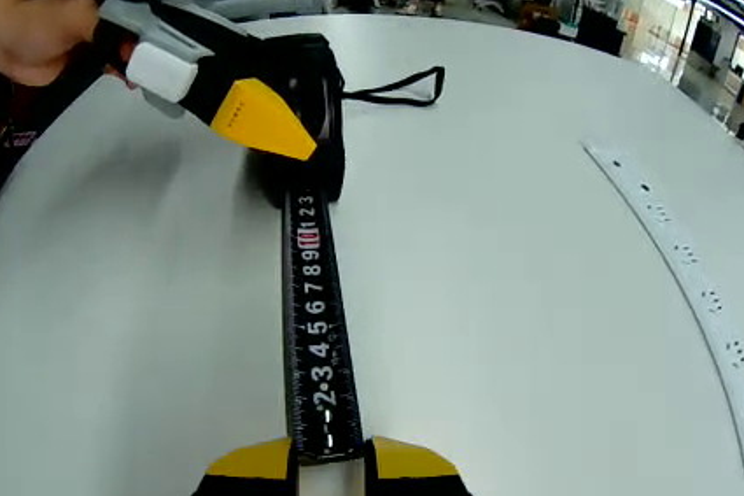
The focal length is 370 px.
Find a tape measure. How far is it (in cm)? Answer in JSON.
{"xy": [322, 409], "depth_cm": 11.8}
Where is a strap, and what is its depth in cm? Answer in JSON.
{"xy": [370, 95], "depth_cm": 29.6}
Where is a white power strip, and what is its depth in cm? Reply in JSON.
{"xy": [631, 181], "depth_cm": 23.0}
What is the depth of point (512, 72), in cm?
36.8
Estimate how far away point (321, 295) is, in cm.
15.1
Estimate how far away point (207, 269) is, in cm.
18.1
